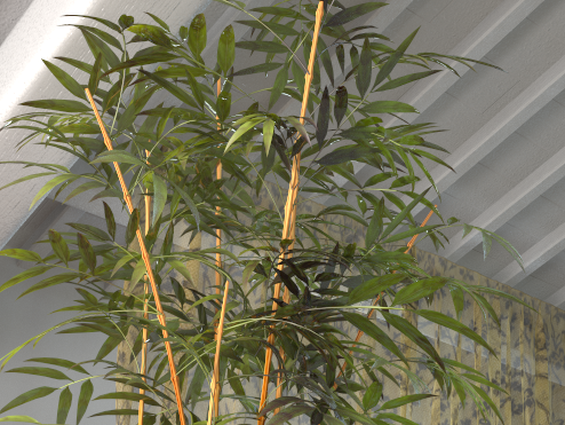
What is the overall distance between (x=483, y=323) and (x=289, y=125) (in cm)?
573

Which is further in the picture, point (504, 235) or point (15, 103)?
point (504, 235)

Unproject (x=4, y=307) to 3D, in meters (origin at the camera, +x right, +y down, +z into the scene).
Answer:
(-1.13, 0.38, 4.04)

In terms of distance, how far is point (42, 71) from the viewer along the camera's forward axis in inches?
109

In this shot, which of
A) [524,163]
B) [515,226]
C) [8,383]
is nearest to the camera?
[8,383]

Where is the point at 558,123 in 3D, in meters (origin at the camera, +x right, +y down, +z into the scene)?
(1.14, -0.37, 4.28)

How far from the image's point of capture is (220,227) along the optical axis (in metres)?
2.22

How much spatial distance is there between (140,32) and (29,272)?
20.6 inches

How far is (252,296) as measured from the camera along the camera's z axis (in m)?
9.11

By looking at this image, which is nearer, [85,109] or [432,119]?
[85,109]

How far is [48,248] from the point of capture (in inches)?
161

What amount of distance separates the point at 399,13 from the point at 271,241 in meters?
1.46

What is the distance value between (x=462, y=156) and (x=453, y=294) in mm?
1717

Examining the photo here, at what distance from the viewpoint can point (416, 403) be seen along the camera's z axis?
9.19m

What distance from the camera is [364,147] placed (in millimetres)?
2275

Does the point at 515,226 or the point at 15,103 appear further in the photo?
the point at 515,226

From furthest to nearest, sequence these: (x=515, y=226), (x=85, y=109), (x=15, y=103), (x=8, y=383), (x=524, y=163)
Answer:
1. (x=515, y=226)
2. (x=524, y=163)
3. (x=8, y=383)
4. (x=15, y=103)
5. (x=85, y=109)

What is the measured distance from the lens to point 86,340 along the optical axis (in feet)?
14.0

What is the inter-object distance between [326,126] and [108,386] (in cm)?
239

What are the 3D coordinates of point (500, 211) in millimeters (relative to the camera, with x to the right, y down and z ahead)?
(958, -5, 4552)

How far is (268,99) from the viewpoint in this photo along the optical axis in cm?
382

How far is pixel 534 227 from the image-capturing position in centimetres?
479

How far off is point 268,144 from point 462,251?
2812 millimetres
